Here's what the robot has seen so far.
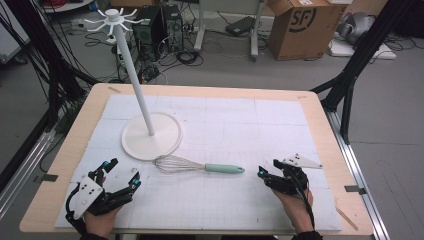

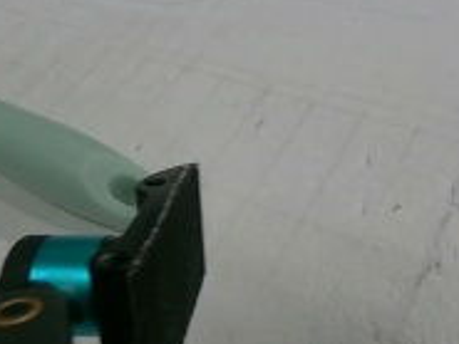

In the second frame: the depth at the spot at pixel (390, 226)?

15.8 cm

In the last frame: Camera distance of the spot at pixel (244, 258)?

16.3 cm

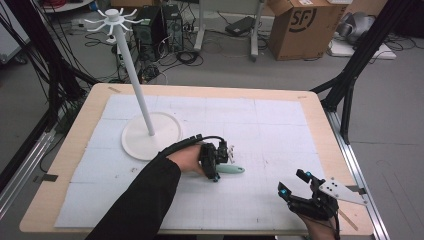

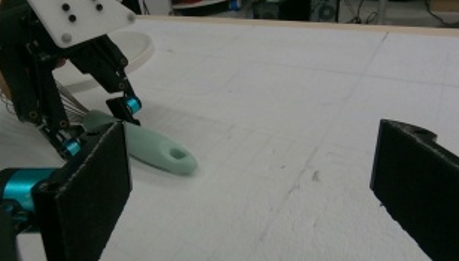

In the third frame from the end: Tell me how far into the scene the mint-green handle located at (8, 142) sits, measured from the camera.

18.6 cm

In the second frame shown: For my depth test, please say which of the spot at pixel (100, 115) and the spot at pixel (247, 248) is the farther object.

the spot at pixel (100, 115)

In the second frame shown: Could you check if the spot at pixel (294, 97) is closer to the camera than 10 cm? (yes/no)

no

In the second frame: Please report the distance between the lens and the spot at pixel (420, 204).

16.0 cm

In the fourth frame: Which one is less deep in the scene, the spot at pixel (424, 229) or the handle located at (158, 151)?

the spot at pixel (424, 229)

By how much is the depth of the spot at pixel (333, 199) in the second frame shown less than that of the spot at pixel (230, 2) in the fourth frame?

270.1 cm

